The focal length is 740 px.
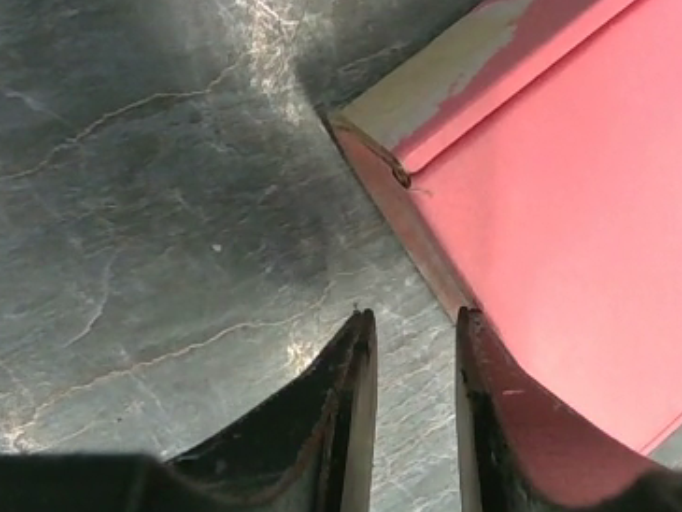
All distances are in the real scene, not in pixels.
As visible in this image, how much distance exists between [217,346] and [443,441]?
0.08 metres

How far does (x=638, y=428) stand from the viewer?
0.589 ft

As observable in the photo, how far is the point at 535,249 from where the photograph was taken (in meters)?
0.14

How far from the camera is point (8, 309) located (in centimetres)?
13.3

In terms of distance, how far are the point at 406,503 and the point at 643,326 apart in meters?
0.09

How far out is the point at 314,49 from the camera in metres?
0.13

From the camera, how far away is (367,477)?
120 millimetres

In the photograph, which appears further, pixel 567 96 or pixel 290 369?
pixel 290 369

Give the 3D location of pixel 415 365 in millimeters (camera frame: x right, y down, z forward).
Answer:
(19, 27, 180)

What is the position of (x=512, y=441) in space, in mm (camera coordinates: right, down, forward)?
(20, 21, 82)

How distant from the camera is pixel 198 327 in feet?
0.49

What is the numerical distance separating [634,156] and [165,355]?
100 mm

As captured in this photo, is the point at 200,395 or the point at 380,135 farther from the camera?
the point at 200,395

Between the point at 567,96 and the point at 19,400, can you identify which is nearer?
the point at 567,96

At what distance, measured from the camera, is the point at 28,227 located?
127 mm

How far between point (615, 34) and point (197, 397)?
109mm

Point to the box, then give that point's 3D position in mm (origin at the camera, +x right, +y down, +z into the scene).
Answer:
(619,197), at (55, -12, 139)

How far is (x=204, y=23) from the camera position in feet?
0.40
